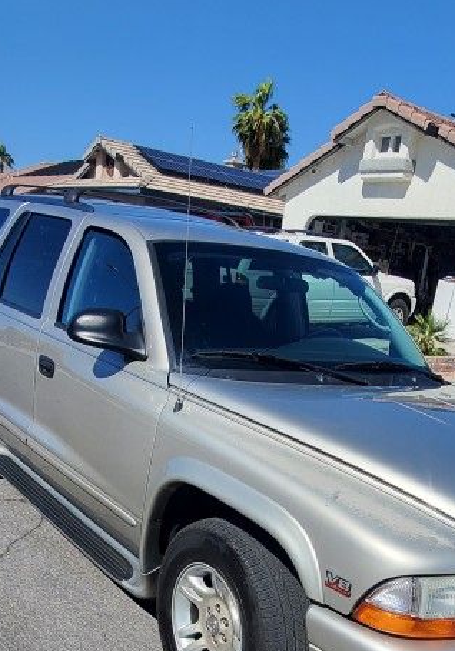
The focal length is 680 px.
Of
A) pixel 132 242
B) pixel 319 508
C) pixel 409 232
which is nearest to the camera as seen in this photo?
pixel 319 508

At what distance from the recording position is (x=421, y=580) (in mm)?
1889

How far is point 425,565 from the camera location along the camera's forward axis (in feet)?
6.12

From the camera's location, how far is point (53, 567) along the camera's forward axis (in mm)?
3594

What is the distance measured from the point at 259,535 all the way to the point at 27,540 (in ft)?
6.64

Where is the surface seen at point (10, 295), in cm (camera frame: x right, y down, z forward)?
(-125, -18, 405)

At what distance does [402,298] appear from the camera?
1530 centimetres

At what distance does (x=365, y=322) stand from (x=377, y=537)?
1.81 m

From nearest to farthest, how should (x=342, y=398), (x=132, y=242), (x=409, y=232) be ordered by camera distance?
(x=342, y=398) → (x=132, y=242) → (x=409, y=232)

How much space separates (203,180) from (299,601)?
73.1ft

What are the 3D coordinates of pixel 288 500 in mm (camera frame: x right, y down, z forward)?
(190, 537, 2127)

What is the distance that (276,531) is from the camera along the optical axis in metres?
2.13

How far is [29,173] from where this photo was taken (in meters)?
45.8

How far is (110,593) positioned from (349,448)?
1.76 metres

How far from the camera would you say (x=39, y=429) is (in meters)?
3.53

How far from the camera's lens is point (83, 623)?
3096mm

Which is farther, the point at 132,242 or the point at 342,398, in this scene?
the point at 132,242

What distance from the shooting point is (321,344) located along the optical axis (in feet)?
10.7

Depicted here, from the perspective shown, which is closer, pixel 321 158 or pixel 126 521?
pixel 126 521

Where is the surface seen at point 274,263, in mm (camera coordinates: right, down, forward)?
(243, -322, 3527)

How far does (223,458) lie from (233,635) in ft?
2.00

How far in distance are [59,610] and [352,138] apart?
15.7 m

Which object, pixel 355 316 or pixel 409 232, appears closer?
pixel 355 316
